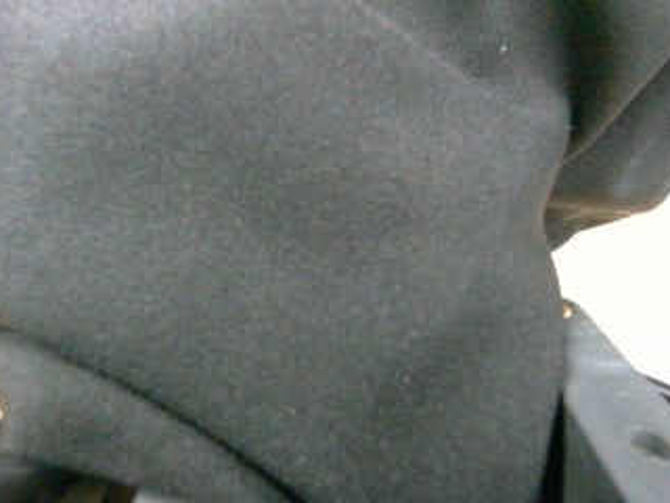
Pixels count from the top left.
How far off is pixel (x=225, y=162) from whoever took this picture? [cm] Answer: Roughly 6.0 cm
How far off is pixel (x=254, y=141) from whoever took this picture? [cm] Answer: Roughly 6.0 cm
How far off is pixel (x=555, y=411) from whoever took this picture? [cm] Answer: Roughly 6.0 cm
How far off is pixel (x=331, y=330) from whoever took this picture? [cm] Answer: Roughly 5.7 cm
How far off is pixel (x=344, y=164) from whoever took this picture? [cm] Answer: Roughly 6.1 cm
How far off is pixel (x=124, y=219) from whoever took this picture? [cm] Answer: Roughly 5.6 cm
